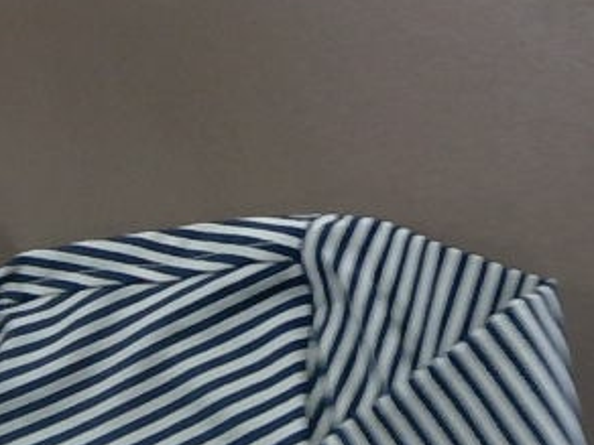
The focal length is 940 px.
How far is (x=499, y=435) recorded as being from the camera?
0.250m

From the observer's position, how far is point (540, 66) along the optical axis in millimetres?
278

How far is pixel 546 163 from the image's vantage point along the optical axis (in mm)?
270

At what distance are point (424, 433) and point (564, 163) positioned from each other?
86 mm

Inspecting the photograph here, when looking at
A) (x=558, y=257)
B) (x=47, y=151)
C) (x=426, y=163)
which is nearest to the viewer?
(x=558, y=257)

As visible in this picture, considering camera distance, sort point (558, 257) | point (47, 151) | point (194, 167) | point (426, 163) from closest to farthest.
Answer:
1. point (558, 257)
2. point (426, 163)
3. point (194, 167)
4. point (47, 151)

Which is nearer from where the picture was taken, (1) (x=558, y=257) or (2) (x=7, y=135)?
(1) (x=558, y=257)

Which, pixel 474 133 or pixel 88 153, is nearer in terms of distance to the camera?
pixel 474 133

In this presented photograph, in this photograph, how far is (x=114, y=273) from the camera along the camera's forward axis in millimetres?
305

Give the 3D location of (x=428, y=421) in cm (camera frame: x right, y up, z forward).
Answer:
(3.5, -5.3, 25.6)

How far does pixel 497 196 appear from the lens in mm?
274

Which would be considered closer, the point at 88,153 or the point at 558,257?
the point at 558,257

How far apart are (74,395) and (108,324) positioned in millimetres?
24

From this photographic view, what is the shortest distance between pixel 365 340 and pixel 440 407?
0.093 ft

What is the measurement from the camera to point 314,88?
0.993 feet

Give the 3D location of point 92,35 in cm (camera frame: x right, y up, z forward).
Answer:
(-7.3, 6.7, 33.7)

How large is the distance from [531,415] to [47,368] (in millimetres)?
151

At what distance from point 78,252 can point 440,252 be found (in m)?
0.119

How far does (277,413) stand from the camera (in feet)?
0.896

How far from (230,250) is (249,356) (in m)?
0.032

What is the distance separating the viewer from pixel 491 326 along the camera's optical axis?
25.8cm

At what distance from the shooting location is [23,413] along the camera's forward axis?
306 mm

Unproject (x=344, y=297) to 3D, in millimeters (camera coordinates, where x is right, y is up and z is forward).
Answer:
(14, -21, 273)
